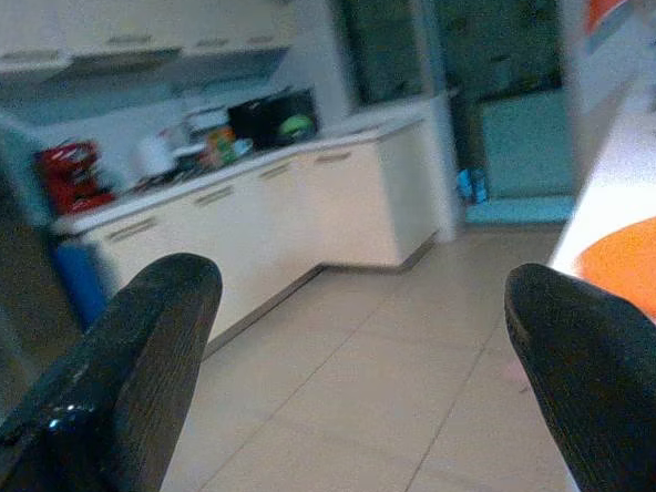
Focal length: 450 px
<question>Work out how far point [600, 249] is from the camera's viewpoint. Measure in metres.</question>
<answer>0.394 metres.</answer>
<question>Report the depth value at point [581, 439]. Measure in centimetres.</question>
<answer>About 7.4 centimetres.</answer>
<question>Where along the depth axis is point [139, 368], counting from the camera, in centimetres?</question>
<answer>Depth: 6.3 centimetres.</answer>
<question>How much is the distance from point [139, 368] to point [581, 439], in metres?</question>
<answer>It's about 0.071 metres.</answer>
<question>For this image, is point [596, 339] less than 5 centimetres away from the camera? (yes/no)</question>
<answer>no</answer>
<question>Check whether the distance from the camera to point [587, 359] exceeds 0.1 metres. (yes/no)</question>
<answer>no</answer>
